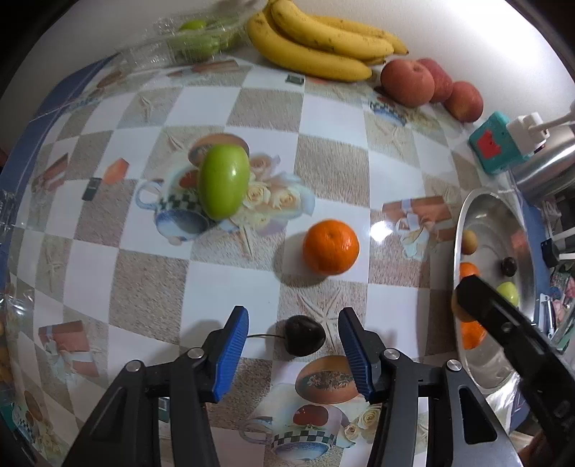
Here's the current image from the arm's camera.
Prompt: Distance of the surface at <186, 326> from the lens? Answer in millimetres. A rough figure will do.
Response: about 135 millimetres

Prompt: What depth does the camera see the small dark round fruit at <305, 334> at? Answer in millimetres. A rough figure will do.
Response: about 128 millimetres

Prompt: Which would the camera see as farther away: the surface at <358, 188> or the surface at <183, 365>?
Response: the surface at <358, 188>

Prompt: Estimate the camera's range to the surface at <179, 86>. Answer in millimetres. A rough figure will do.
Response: about 173 millimetres

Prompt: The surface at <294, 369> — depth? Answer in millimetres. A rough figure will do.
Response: about 140 millimetres

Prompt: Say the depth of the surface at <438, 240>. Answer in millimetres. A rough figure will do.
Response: about 180 millimetres

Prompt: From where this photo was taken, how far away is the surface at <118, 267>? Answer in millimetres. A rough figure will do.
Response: about 134 millimetres

